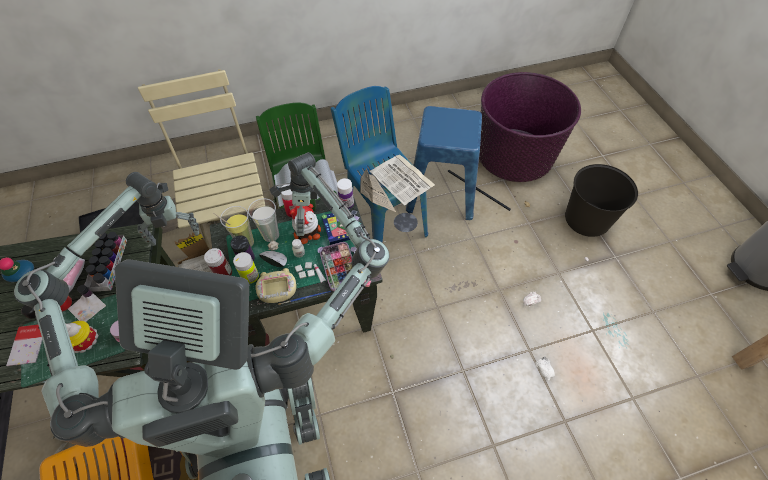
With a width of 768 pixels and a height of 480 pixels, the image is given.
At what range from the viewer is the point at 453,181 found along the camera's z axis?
253.2 cm

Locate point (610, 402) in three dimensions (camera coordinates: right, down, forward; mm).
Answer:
(892, 640, 1875)

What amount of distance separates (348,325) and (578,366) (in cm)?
97.2

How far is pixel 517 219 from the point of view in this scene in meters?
2.386

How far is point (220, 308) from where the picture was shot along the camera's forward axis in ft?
2.930

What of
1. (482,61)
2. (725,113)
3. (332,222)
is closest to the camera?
(332,222)

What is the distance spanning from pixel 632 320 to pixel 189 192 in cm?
195.1

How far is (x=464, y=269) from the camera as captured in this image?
2224 millimetres

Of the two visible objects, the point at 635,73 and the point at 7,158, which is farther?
the point at 635,73

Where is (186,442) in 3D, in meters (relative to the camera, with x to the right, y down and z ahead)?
(-0.451, 0.463, 1.088)

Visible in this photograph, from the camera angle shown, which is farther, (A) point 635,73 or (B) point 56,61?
(A) point 635,73

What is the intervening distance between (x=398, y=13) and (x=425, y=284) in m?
1.377

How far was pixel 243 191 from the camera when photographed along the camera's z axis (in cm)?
192.8

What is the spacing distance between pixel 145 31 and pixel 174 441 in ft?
6.150

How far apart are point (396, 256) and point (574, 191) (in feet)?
2.882

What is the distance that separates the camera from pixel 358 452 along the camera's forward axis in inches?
70.00

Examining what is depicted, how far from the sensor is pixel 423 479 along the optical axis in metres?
1.725

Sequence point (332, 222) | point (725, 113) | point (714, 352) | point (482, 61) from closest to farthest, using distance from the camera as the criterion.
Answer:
point (332, 222) → point (714, 352) → point (725, 113) → point (482, 61)

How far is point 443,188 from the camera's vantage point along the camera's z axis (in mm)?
2505

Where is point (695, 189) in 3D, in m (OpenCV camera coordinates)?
(1.628, -0.264, 2.488)

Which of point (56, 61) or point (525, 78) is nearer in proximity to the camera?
point (56, 61)

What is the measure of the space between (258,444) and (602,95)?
2.746 metres

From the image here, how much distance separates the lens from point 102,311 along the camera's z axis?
1.560 m
